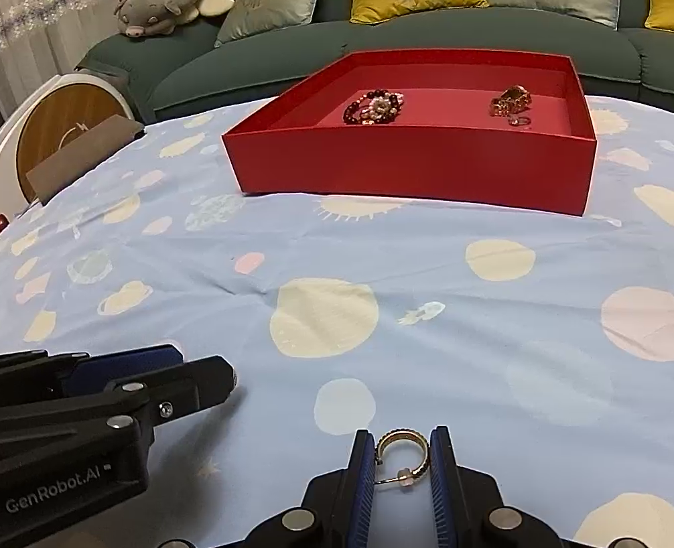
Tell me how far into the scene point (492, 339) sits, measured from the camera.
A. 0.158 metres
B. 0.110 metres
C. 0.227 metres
A.

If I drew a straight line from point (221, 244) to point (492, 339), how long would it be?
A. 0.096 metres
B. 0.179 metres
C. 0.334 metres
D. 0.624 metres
B.

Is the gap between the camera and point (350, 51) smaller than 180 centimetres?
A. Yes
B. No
A.

